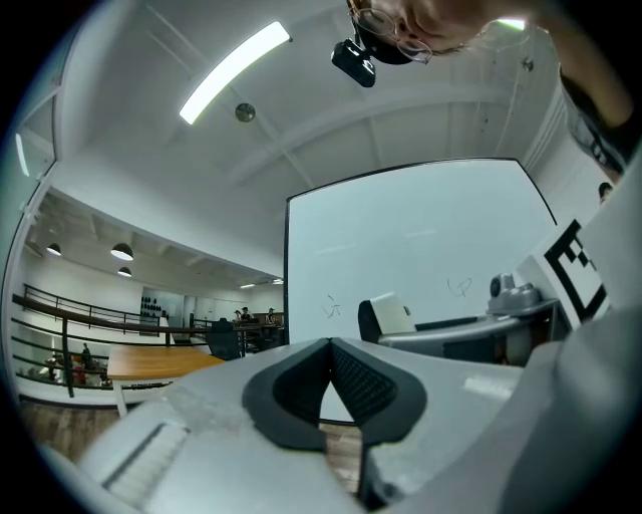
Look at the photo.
> Assess if the surface at (x=255, y=310) is at a larger distance from the camera than the surface at (x=221, y=175). Answer yes or no.
Yes
> in the picture how much farther away the surface at (x=308, y=141) is than the surface at (x=410, y=216)
Measure in m.
1.60 m
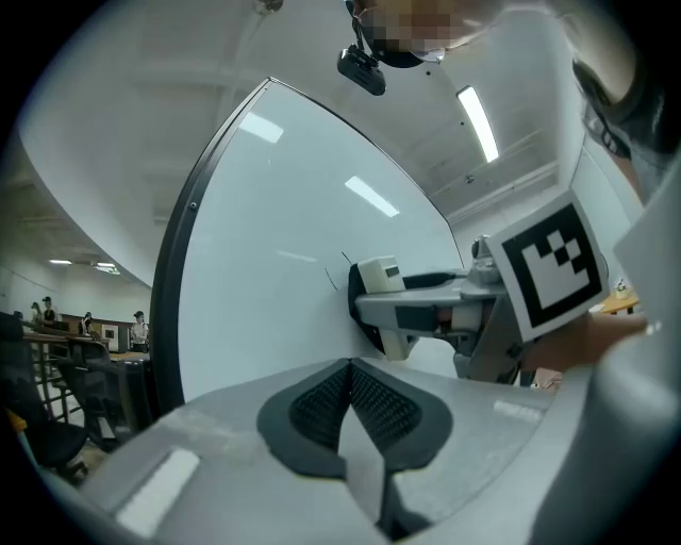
> Assess if the surface at (x=419, y=250) is at a larger distance from the camera than the surface at (x=490, y=263). Answer yes or no.
Yes
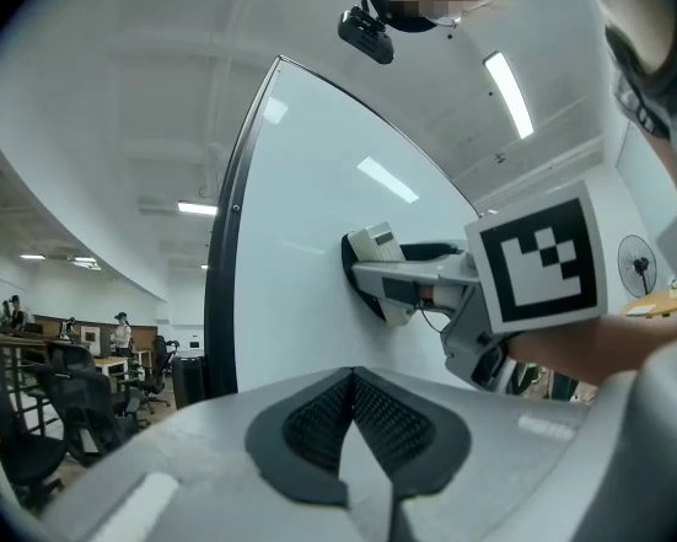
> Assess if the surface at (x=435, y=173) is at a larger distance from the camera than the surface at (x=501, y=296). Answer yes or no.
Yes
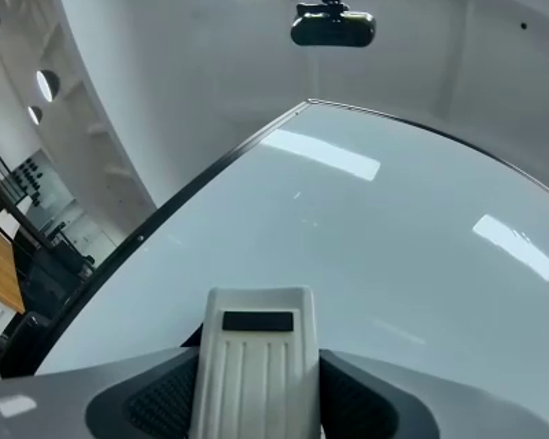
> Assess if the surface at (x=260, y=398) is at a larger distance from the camera than the surface at (x=227, y=65). Answer yes or no.
No
